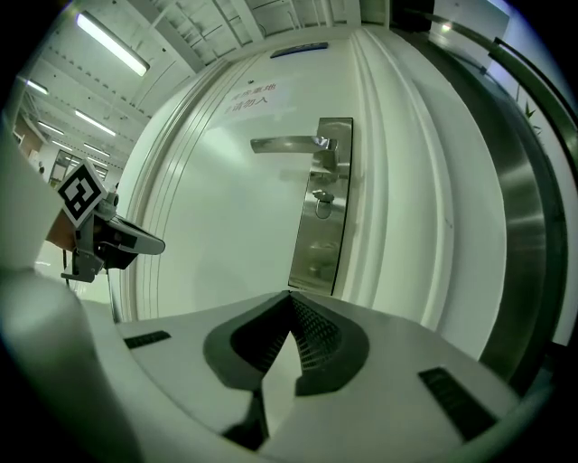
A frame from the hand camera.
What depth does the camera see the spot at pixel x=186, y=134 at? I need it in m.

0.443

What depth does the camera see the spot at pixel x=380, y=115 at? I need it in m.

0.181

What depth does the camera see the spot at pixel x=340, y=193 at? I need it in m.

0.205

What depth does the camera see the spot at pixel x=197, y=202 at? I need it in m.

0.313

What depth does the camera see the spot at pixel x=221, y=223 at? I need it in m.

0.273

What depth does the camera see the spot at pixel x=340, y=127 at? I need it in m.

0.229

